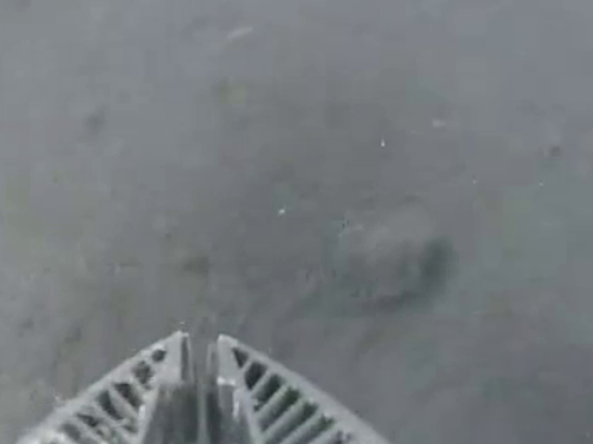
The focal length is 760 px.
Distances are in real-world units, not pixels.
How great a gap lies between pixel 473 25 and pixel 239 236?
128mm

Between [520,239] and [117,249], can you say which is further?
[117,249]

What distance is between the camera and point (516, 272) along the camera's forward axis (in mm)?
243

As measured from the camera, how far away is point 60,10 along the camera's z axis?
1.202ft

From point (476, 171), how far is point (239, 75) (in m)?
0.11

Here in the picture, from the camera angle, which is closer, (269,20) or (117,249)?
(117,249)

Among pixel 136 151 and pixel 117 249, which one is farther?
pixel 136 151

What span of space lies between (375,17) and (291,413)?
243mm

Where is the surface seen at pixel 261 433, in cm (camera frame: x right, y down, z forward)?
(-0.5, 3.0, 10.8)

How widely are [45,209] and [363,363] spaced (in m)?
0.14

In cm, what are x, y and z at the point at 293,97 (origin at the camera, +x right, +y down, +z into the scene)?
(-0.1, -4.9, 30.4)

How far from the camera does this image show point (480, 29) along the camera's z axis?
0.31m

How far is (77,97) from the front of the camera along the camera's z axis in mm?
328

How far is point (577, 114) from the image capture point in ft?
0.90

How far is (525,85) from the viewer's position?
0.29 metres

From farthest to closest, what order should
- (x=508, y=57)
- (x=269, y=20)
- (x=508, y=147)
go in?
(x=269, y=20)
(x=508, y=57)
(x=508, y=147)

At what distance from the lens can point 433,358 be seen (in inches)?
9.09

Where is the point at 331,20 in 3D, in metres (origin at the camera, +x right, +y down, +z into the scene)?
(0.015, -0.085, 0.326)

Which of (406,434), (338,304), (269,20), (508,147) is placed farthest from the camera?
(269,20)

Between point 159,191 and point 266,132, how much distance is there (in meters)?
0.05

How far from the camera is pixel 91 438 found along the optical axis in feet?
0.33

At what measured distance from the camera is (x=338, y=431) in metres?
0.10

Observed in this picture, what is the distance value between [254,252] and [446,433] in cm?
9.0
